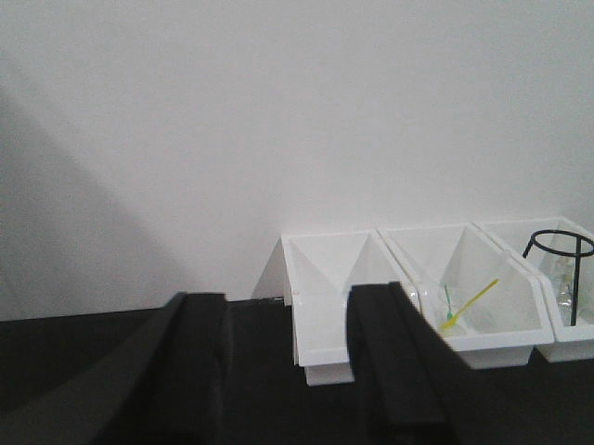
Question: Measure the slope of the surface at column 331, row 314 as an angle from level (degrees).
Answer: 3 deg

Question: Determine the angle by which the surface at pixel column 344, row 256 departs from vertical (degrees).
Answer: 3 deg

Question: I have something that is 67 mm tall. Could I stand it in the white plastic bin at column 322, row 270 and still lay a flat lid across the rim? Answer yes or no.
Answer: yes

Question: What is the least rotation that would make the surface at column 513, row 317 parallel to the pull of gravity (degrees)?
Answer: 11 deg

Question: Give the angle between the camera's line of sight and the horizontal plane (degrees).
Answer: 24 deg

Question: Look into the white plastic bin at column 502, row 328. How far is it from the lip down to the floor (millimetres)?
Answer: 99 mm

